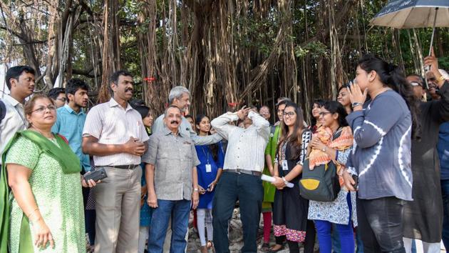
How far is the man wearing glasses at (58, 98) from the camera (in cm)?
336.6
